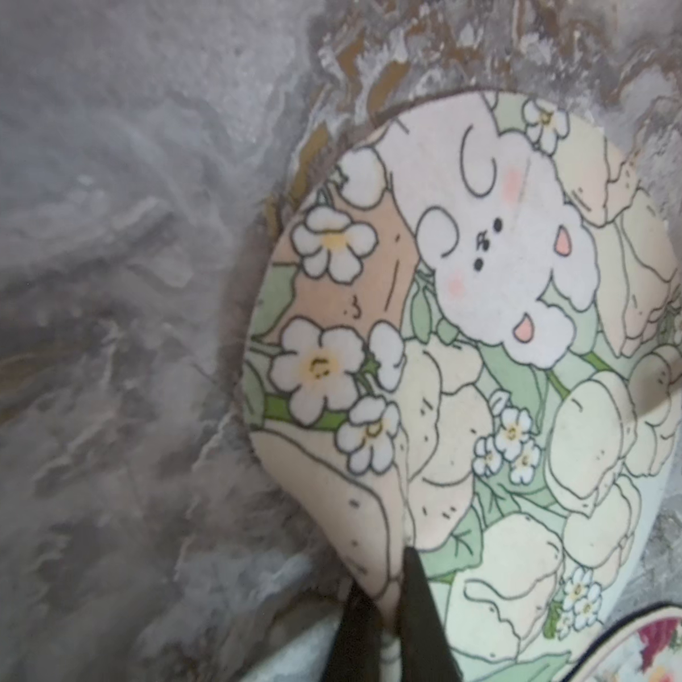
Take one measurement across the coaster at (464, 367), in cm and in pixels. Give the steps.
Real span ≈ 12.5 cm
Edges: (388, 623), (552, 105)
Span in the image = √((552 - 388)² + (623 - 105)²) = 543 px
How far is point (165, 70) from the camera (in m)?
0.07
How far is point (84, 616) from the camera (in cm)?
7.0
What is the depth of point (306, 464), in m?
0.08
